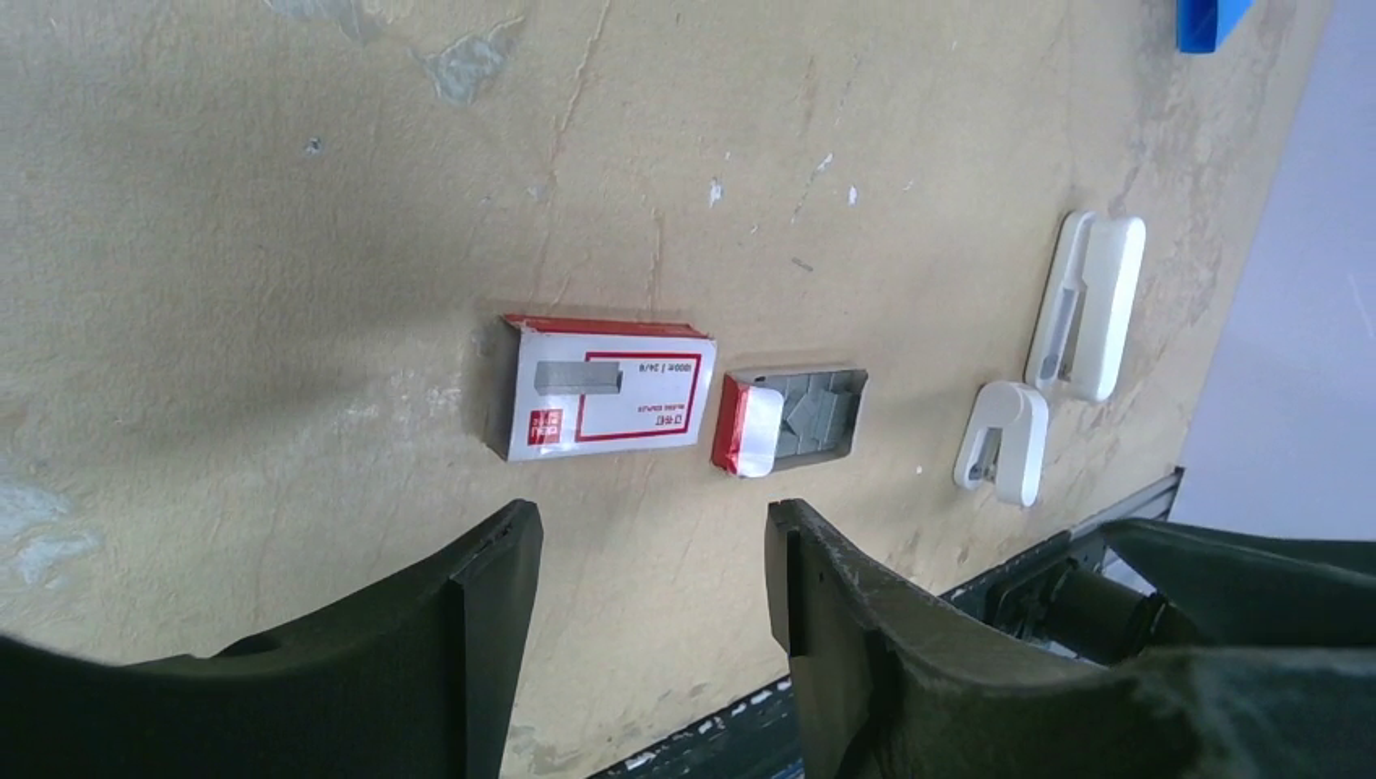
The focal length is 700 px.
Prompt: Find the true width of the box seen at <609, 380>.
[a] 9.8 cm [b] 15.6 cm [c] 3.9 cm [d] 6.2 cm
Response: c

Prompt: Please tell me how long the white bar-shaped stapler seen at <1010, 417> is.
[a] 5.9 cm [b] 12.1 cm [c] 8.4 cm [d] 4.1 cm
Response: a

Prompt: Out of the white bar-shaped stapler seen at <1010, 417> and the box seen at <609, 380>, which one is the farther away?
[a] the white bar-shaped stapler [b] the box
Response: a

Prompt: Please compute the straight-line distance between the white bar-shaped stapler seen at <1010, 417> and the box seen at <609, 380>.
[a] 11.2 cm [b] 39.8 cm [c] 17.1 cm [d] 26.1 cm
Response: d

